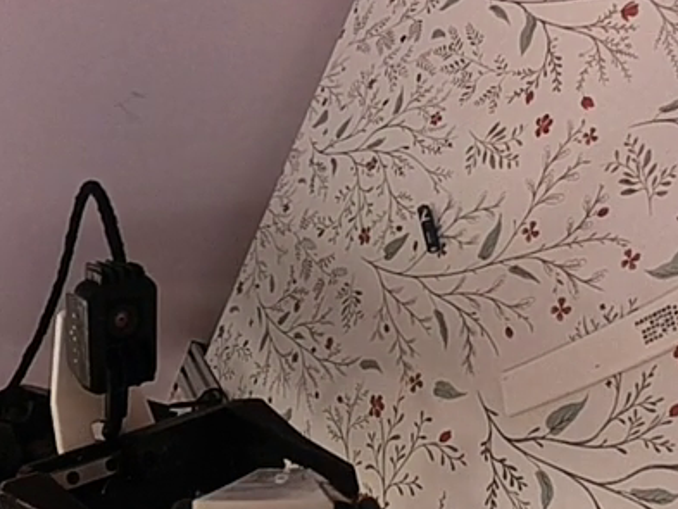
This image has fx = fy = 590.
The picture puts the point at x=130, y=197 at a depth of 71.7 centimetres.
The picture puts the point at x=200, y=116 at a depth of 72.8 centimetres.
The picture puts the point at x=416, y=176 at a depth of 50.9 centimetres.
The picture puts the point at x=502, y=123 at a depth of 43.6 centimetres.
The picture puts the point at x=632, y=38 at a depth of 34.8 centimetres.
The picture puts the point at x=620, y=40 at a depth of 35.6 centimetres.
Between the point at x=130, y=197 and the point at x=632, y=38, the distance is 59.9 centimetres.
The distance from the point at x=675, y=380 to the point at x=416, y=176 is 29.3 centimetres.
